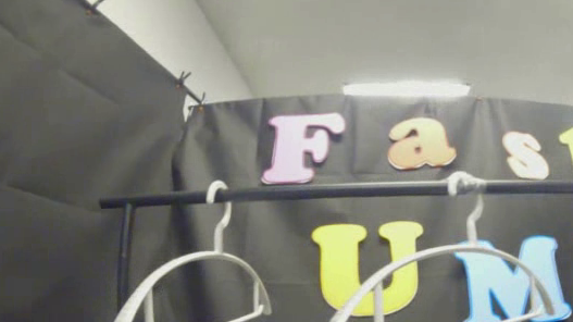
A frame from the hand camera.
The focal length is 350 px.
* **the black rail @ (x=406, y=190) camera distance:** 15 inches
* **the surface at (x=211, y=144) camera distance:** 52 inches
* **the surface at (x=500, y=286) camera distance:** 31 inches
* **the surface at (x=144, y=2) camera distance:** 57 inches
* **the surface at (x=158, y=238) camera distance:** 42 inches
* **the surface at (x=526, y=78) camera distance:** 96 inches
